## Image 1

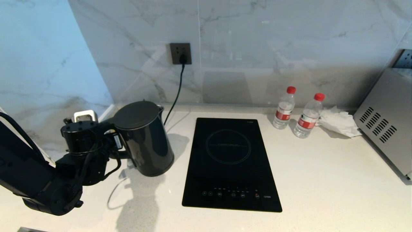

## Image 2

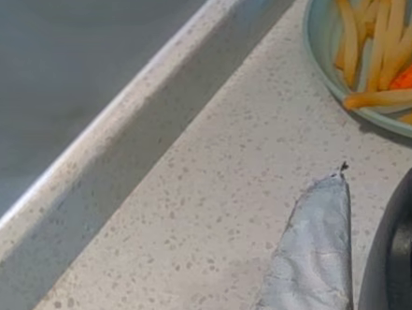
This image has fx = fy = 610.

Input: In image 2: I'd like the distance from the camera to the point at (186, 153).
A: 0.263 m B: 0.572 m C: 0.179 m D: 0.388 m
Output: D
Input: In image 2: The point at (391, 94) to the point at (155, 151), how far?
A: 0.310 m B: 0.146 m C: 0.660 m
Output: B
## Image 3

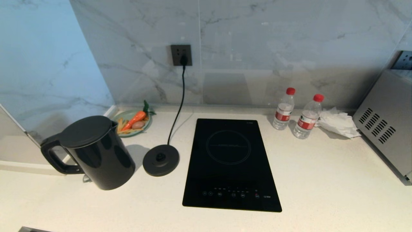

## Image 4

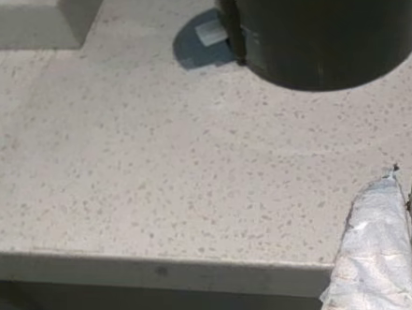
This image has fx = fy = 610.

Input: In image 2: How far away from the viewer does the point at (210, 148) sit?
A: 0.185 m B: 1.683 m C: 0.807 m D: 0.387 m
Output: D
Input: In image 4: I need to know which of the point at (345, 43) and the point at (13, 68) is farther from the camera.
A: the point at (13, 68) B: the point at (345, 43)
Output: A
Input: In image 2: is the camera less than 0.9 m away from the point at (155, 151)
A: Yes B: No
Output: A
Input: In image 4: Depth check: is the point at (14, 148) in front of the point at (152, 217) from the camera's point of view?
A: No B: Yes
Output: A
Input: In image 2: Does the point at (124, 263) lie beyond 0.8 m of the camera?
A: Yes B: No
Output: B
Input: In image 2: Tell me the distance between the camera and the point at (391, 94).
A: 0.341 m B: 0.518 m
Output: A
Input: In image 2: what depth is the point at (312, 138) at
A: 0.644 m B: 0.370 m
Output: B
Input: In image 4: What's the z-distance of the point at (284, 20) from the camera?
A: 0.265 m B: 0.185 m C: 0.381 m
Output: C
